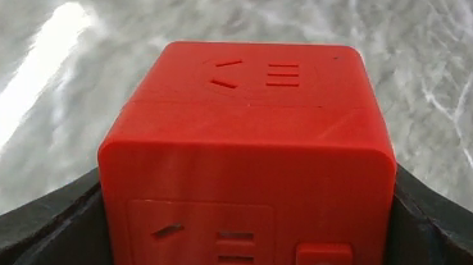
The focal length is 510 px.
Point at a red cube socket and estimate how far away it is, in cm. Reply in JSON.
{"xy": [246, 161], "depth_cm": 9.6}
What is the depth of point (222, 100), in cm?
11.1
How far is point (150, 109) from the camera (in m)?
0.107
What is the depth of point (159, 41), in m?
0.257
